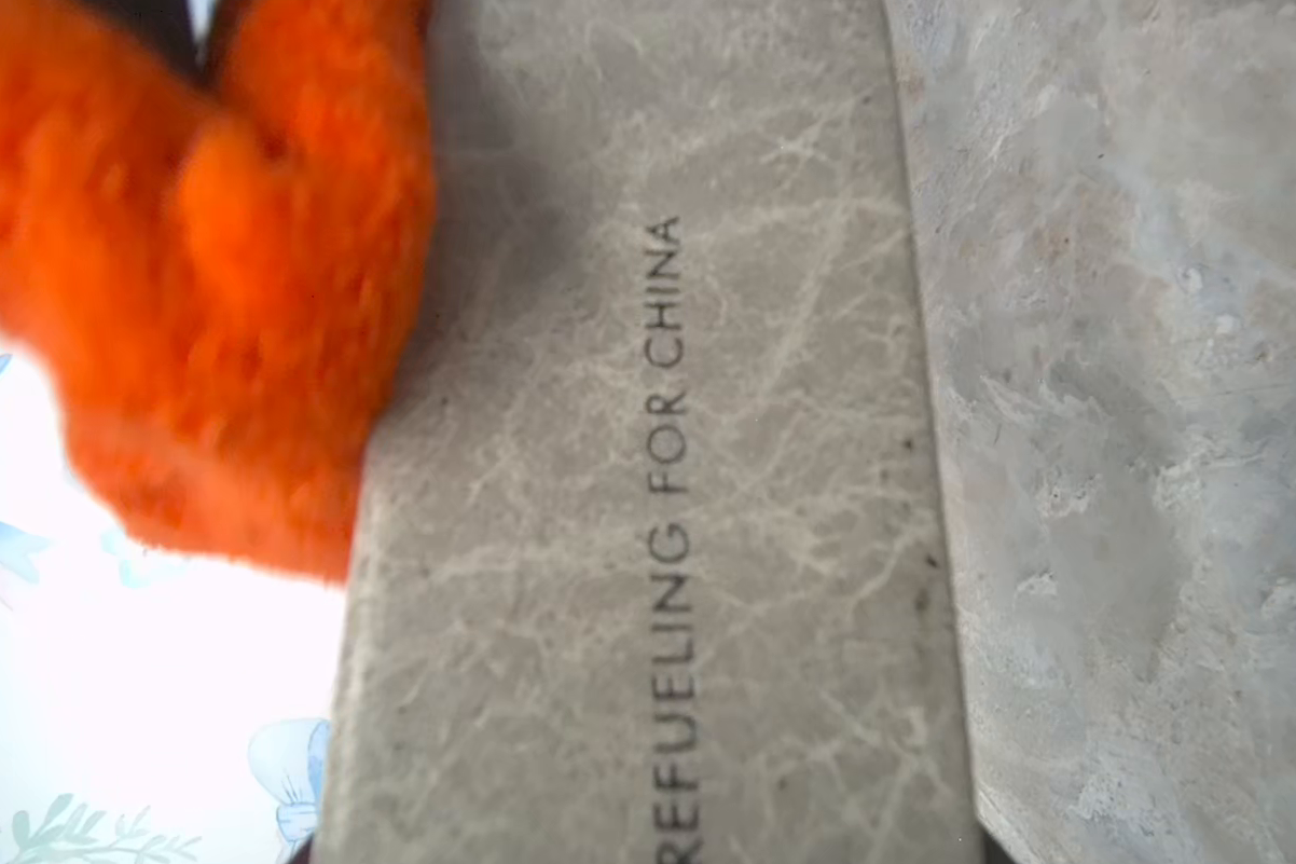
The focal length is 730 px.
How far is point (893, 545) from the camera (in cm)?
7.7
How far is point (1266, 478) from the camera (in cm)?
20.8
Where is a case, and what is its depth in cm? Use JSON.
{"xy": [642, 525], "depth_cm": 7.6}
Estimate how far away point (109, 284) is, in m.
0.06
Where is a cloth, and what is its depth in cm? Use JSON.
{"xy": [138, 245], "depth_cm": 6.4}
